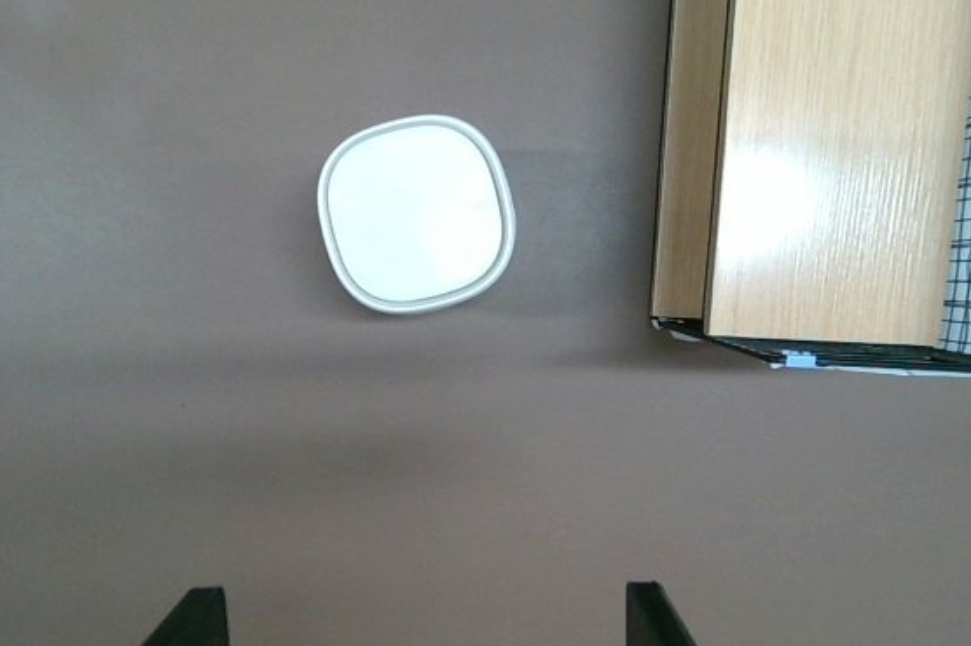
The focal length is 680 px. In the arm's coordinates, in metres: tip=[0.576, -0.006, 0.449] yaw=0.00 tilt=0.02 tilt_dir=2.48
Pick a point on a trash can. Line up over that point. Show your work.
Trash can: pixel (418, 212)
Going straight down, the gripper lands at: (476, 349)
Offset right in the image ~ -0.035 m
Offset up in the image ~ 0.110 m
Image right, in the arm's axes = (cos(yaw), sin(yaw)) = (cos(0.00), sin(0.00)) = (1.000, 0.000)
Image up, in the arm's axes = (-sin(yaw), cos(yaw)) = (0.000, 1.000)
Move = offset right * image right + offset up * image up = -0.035 * (1.000, 0.000) + 0.110 * (0.000, 1.000) = (-0.035, 0.110) m
New position = tip + move = (0.576, -0.006) + (-0.035, 0.110) = (0.541, 0.104) m
Distance to move = sqrt((-0.035)**2 + 0.110**2) = 0.115 m
Lined up before moving (within 0.02 m)? 0.115 >= 0.02, so no
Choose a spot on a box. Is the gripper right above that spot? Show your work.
Box: pixel (833, 138)
Going straight down, the gripper lands at: (476, 349)
Offset right in the image ~ 0.231 m
Offset up in the image ~ 0.149 m
Image right, in the arm's axes = (cos(yaw), sin(yaw)) = (cos(0.00), sin(0.00)) = (1.000, 0.000)
Image up, in the arm's axes = (-sin(yaw), cos(yaw)) = (0.000, 1.000)
Move = offset right * image right + offset up * image up = 0.231 * (1.000, 0.000) + 0.149 * (0.000, 1.000) = (0.231, 0.149) m
New position = tip + move = (0.576, -0.006) + (0.231, 0.149) = (0.807, 0.143) m
Distance to move = sqrt(0.231**2 + 0.149**2) = 0.275 m
Lined up (within 0.02 m)? 0.275 >= 0.02, so no
